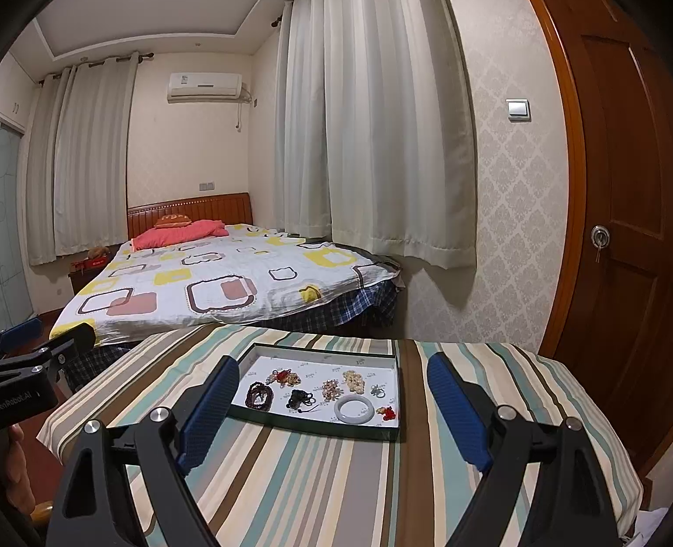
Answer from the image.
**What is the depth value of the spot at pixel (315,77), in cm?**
130.1

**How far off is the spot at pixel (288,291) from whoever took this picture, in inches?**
40.2

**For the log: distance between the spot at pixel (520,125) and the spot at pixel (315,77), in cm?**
119.8

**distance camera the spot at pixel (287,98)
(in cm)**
161.9

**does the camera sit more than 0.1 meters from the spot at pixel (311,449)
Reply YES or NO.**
YES

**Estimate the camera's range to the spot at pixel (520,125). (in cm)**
65.4

